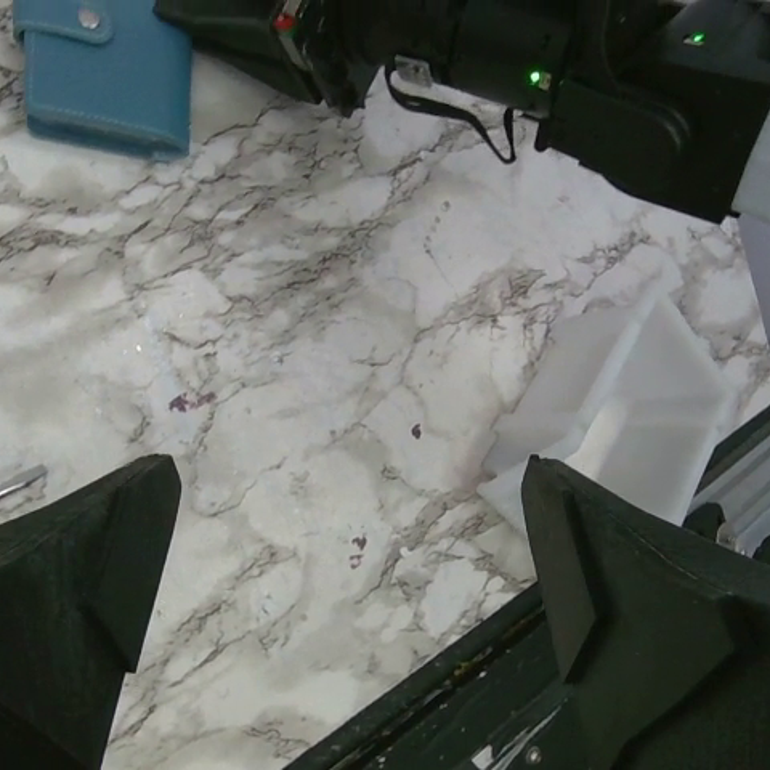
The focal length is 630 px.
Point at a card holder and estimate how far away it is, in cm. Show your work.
Position in the image: (106, 76)
Edges: (24, 80), (190, 80)
Span in pixels = 190 - 24 = 166 px
True span ≈ 7.8 cm
Depth = focal length * true span / span in pixels = 630 * 7.8 / 166 = 29.6 cm
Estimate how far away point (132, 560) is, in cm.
12.2
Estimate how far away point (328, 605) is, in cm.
36.7
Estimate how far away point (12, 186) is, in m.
0.294
